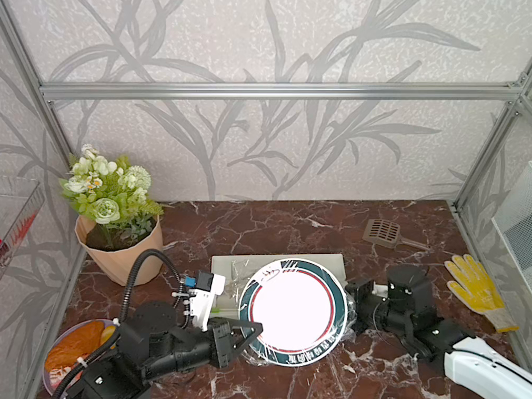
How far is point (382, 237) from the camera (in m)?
1.114
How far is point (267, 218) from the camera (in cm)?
120.0
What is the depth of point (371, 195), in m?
1.265
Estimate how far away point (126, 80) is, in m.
0.963
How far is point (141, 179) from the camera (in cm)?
87.9
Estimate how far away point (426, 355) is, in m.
0.597
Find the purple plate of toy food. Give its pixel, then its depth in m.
(66, 353), 0.870 m
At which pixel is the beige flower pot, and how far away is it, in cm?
(110, 247), 97.0 cm
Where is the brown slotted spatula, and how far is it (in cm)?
(382, 232), 113.2 cm
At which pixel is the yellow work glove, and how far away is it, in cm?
(475, 290), 101.9 cm
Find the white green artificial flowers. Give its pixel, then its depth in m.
(103, 191), 0.854 m
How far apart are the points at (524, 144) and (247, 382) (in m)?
0.912
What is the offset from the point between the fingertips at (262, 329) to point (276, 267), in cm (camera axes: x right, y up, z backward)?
2.3, 10.4, 0.7
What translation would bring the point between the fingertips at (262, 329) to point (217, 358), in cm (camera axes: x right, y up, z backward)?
-6.6, -2.2, 8.5
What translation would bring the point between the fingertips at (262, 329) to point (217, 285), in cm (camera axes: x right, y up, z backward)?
-7.2, 7.8, 3.7
